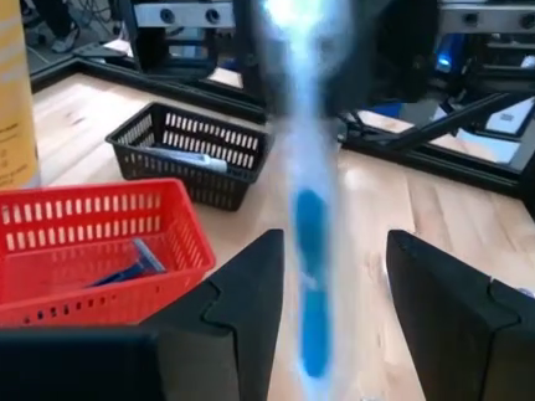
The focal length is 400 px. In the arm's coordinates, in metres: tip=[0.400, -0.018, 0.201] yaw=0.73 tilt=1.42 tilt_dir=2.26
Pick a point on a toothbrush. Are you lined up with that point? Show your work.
Toothbrush: at (304, 202)
Going straight down, the gripper lands at: (330, 270)
Gap right in the image ≈ -0.013 m
Gap up in the image ≈ 0.001 m
Image right, in the arm's axes = (cos(yaw), sin(yaw)) = (cos(0.73), sin(0.73)) = (0.745, 0.667)
Image up, in the arm's axes = (-sin(yaw), cos(yaw)) = (-0.667, 0.745)
Move = gap right × image right + gap up × image up = -0.013 × (0.745, 0.667) + 0.001 × (-0.667, 0.745) = (-0.010, -0.008) m
New position = tip + move = (0.400, -0.018) + (-0.010, -0.008) = (0.390, -0.026) m
Length of the move = √((-0.010)² + (-0.008)²) = 0.013 m
Lined up (within 0.02 m)? 0.013 < 0.02, so yes
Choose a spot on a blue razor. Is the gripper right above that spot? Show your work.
Blue razor: at (143, 258)
Going straight down, the gripper lands at: (330, 270)
Gap right in the image ≈ -0.097 m
Gap up in the image ≈ 0.172 m
Image right, in the arm's axes = (cos(yaw), sin(yaw)) = (cos(0.73), sin(0.73)) = (0.745, 0.667)
Image up, in the arm's axes = (-sin(yaw), cos(yaw)) = (-0.667, 0.745)
Move = gap right × image right + gap up × image up = -0.097 × (0.745, 0.667) + 0.172 × (-0.667, 0.745) = (-0.187, 0.063) m
New position = tip + move = (0.400, -0.018) + (-0.187, 0.063) = (0.213, 0.045) m
Length of the move = √((-0.187)² + 0.063²) = 0.197 m
Lined up (within 0.02 m)? 0.197 ≥ 0.02, so no
